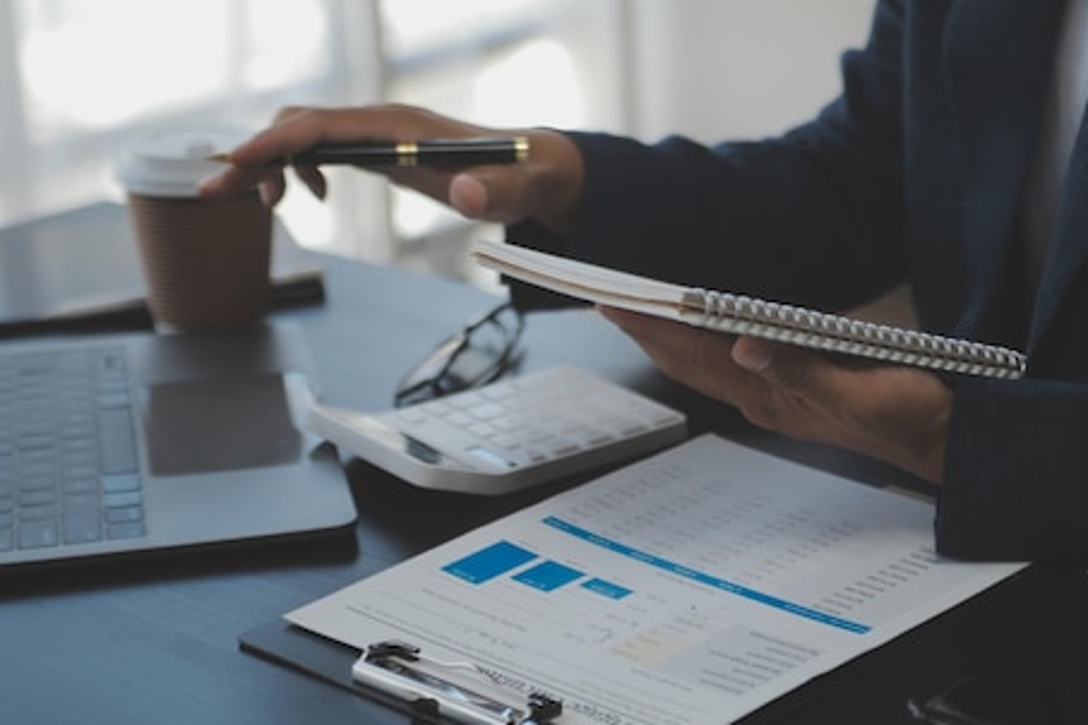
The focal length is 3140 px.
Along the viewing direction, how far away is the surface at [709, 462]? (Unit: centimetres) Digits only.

159.8

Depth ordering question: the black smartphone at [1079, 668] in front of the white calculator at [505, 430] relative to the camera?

Yes.

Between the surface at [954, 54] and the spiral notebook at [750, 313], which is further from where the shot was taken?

surface at [954, 54]

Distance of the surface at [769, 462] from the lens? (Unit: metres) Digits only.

1.599

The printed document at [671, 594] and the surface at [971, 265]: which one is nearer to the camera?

printed document at [671, 594]

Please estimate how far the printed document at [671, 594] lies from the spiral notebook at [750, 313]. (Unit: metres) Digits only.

0.143

